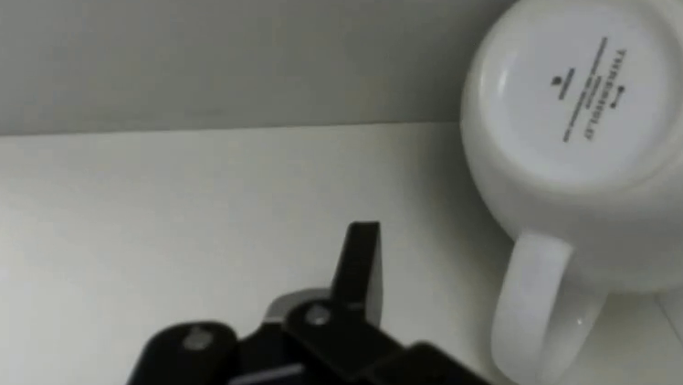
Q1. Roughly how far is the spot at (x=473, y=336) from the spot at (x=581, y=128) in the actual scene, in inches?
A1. It's about 3.0 in.

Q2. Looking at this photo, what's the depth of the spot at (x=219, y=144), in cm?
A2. Roughly 18.6 cm.

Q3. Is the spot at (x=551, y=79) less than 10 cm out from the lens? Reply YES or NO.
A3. NO.

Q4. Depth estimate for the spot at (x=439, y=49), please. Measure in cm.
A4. Looks like 20.1 cm.

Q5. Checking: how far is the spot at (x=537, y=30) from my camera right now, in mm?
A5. Roughly 195 mm from the viewpoint.

